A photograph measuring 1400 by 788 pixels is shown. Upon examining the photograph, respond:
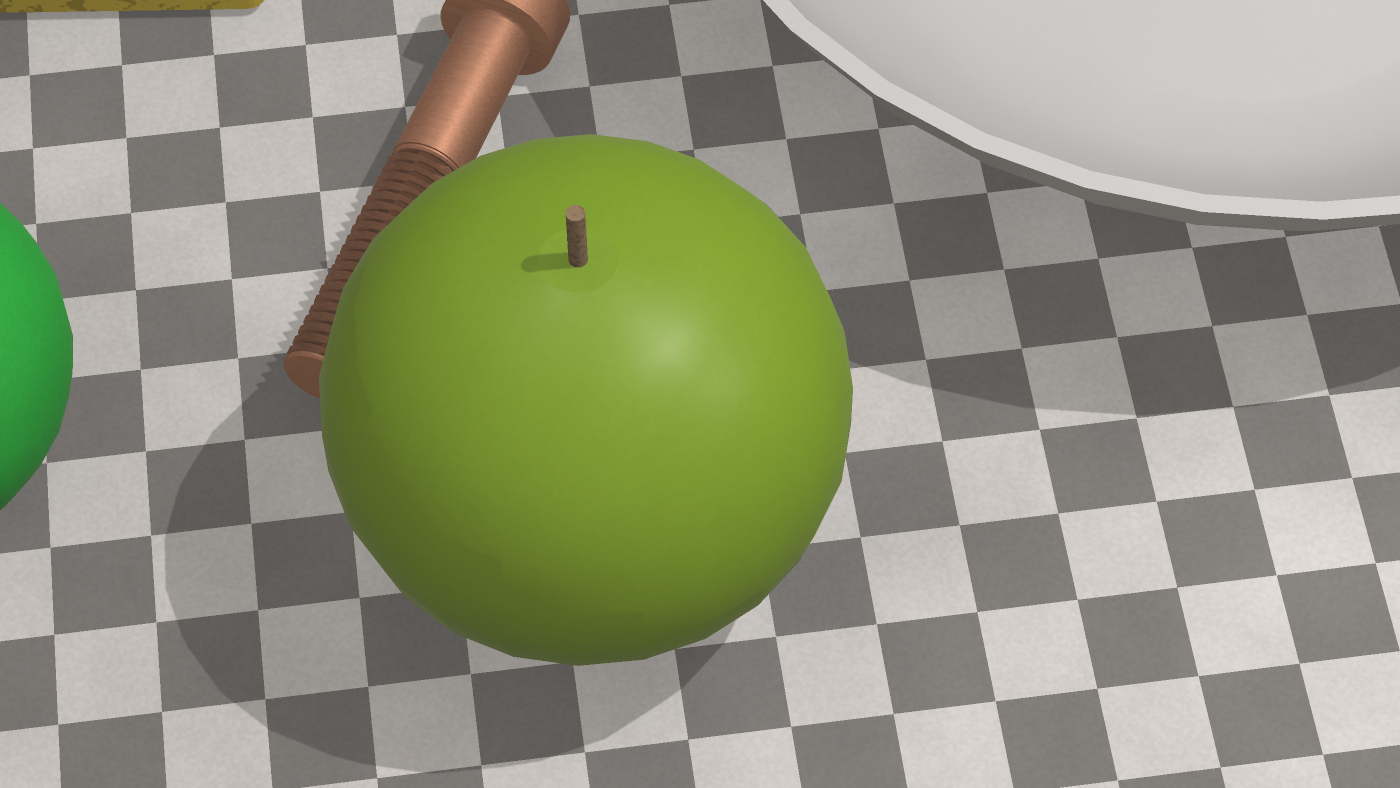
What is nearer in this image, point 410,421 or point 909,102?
point 410,421

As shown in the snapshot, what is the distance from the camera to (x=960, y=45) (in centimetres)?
55.5

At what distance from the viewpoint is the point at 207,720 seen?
1.642ft

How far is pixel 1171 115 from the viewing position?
1.808 ft

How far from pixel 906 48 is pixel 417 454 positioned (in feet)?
0.405

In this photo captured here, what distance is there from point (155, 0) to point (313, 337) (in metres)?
0.077

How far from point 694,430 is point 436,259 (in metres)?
0.041

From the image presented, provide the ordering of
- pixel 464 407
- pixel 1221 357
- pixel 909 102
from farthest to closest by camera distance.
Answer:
pixel 1221 357
pixel 909 102
pixel 464 407

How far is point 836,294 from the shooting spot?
53.9 cm

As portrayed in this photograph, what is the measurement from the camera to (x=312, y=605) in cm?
51.0

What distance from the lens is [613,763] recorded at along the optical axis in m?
0.496

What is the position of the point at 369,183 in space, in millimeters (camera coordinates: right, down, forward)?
(-51, -32, 551)

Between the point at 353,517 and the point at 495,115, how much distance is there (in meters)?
0.090

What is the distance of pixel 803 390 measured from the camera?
0.468 m

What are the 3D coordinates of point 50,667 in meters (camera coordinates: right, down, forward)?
(-0.091, 0.038, 0.505)

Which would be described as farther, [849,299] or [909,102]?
[849,299]

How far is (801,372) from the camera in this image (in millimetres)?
467

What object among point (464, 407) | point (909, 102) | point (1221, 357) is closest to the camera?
point (464, 407)

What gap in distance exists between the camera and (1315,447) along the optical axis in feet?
1.718

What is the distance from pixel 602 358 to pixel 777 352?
0.024 meters

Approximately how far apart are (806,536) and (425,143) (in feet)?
0.317

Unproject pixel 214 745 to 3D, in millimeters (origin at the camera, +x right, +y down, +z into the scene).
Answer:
(-67, 49, 498)
